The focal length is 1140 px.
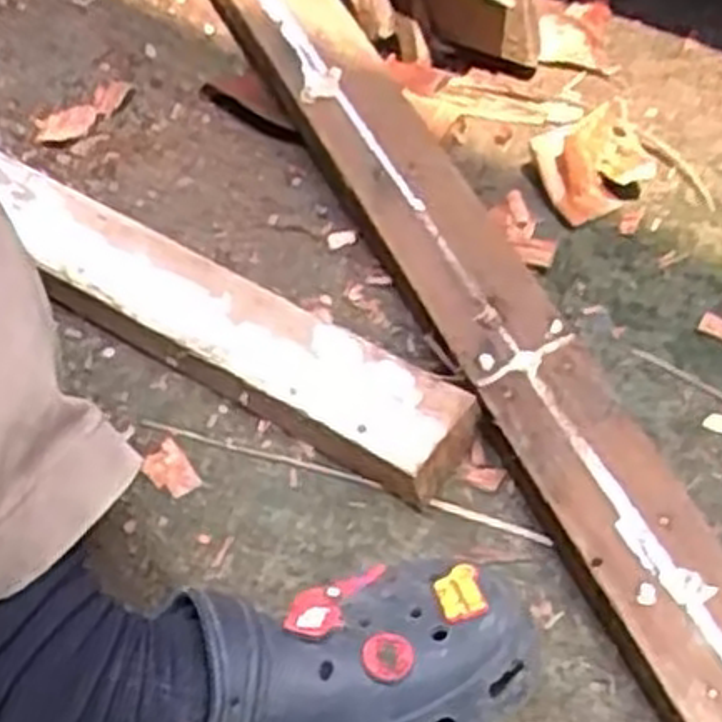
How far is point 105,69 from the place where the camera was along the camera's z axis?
870 millimetres

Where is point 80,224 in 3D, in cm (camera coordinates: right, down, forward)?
(-16.5, -8.0, 70.1)

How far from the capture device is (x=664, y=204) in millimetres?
709

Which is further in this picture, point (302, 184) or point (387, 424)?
point (302, 184)

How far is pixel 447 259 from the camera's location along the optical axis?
0.64 m

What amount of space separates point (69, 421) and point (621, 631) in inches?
10.58

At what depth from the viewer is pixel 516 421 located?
57.5 cm

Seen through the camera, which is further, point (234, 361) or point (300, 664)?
point (234, 361)

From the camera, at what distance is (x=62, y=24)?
906 mm

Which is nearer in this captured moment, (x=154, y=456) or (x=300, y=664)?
(x=300, y=664)

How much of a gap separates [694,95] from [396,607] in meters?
0.44

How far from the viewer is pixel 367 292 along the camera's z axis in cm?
70.1

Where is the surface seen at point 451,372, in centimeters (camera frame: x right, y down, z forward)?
(4.9, 0.7, 61.6)

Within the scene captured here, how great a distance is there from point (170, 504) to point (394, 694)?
203 mm

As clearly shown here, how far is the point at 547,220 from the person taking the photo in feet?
2.31

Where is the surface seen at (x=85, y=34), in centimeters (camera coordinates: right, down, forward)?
(-20.4, -24.2, 89.8)

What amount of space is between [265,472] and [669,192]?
30.9cm

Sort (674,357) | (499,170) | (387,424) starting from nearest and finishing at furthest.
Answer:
(387,424)
(674,357)
(499,170)

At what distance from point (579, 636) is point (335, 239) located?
0.31m

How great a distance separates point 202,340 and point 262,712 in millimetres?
240

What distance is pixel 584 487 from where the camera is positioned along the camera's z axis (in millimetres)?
551

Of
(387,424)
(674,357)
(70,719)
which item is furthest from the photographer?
(674,357)

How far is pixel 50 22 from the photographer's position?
0.91 meters
